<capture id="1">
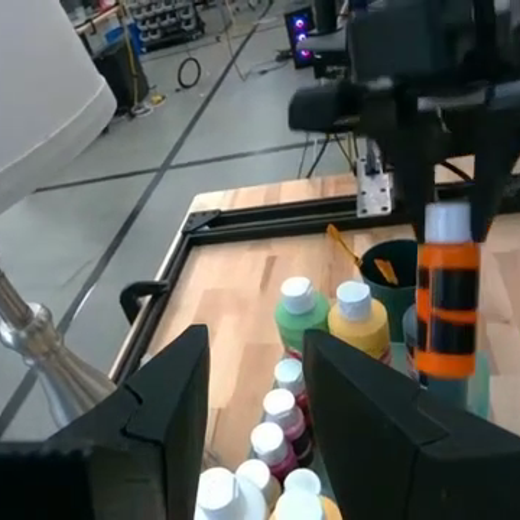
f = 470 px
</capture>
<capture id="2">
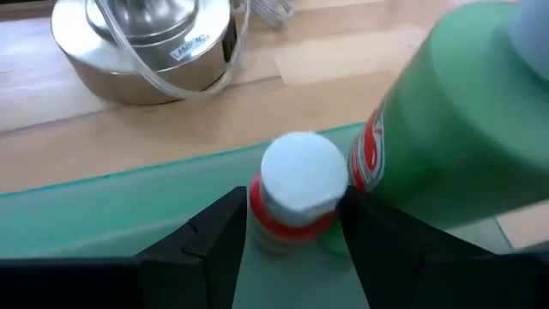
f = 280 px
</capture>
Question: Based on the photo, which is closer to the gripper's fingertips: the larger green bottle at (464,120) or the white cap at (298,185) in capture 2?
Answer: the white cap

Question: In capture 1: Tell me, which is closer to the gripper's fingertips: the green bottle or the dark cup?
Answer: the green bottle

